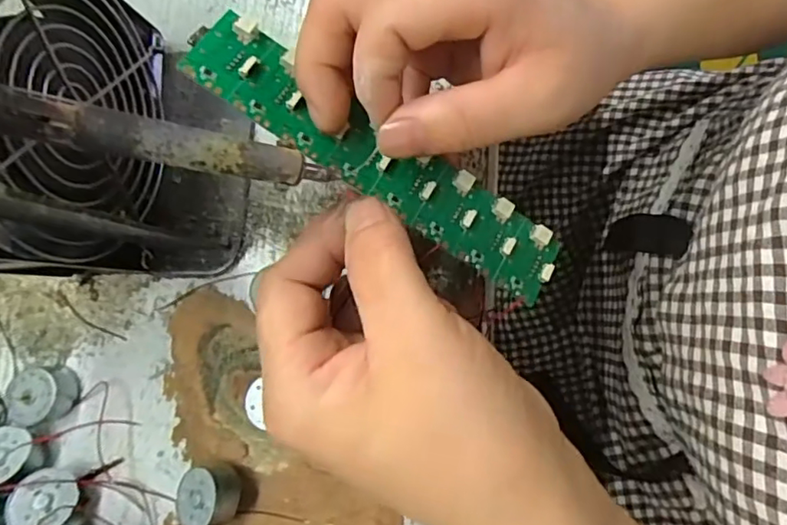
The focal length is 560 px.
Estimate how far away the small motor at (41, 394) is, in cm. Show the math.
Edge pixels: (2, 397), (80, 397)
Physical size ≈ 3.3 cm
Size in pixels = 80 - 2 = 78 px
Depth = focal length × physical size / size in pixels = 560 × 3.3 / 78 = 23.7 cm
